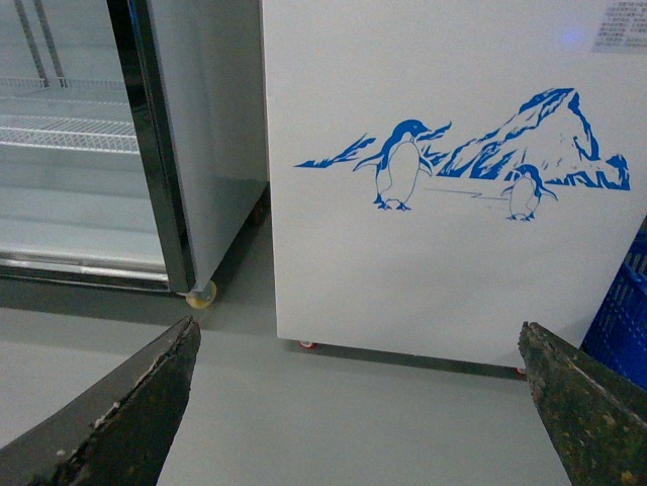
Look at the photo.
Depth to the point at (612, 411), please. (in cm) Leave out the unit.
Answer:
7.1
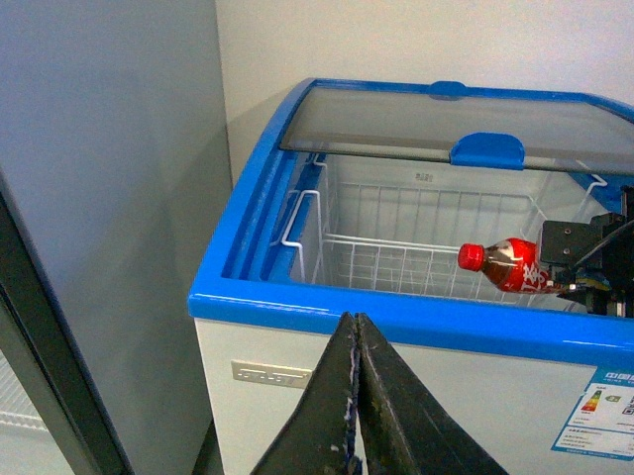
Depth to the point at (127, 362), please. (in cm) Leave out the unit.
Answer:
53.3
